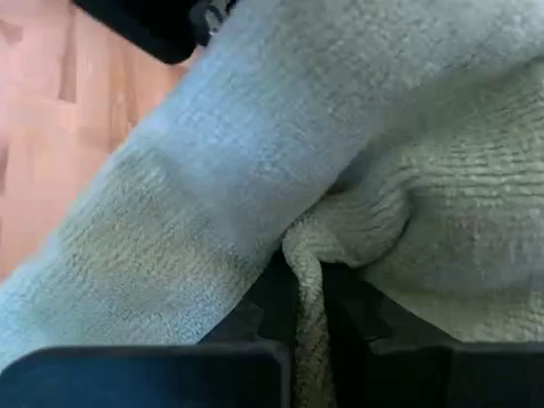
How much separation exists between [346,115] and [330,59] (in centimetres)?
1.1

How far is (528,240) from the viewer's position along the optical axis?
2.89 inches

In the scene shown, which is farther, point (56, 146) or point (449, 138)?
point (56, 146)

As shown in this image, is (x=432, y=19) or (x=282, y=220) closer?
(x=432, y=19)

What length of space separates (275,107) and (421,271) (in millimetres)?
51

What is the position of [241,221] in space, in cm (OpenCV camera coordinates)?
(-0.7, 0.4, 8.6)

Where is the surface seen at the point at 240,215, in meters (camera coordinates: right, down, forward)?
(-0.007, 0.003, 0.085)

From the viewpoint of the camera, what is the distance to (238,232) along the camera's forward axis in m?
0.088

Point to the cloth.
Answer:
[305,266]

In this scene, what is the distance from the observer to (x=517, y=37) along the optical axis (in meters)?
0.066

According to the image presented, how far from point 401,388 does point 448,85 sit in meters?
0.056

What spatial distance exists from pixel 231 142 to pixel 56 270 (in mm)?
52

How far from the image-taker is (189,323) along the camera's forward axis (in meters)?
0.091

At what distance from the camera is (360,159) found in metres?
0.083

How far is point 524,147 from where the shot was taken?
0.235 ft

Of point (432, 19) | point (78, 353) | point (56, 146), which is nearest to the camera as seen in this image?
point (78, 353)

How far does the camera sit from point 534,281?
0.258ft

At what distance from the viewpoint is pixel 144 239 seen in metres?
0.084
